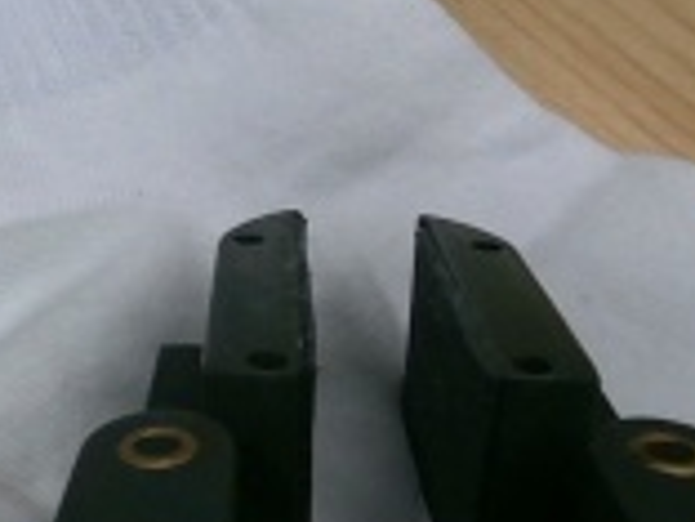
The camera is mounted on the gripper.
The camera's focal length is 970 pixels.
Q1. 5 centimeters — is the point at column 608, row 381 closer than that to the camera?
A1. no

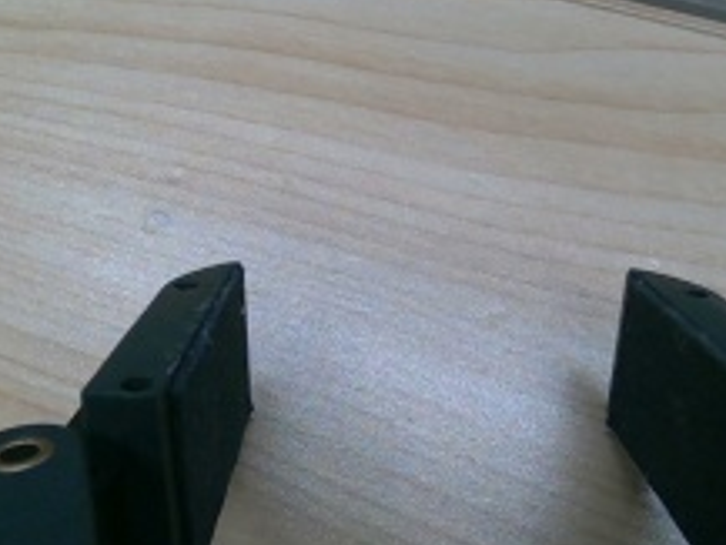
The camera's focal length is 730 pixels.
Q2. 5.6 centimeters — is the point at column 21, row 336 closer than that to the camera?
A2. no

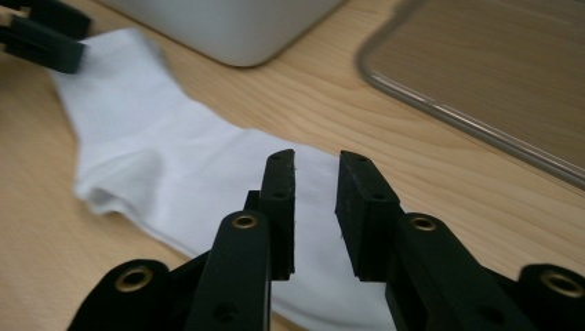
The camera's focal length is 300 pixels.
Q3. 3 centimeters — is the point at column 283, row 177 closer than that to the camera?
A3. no

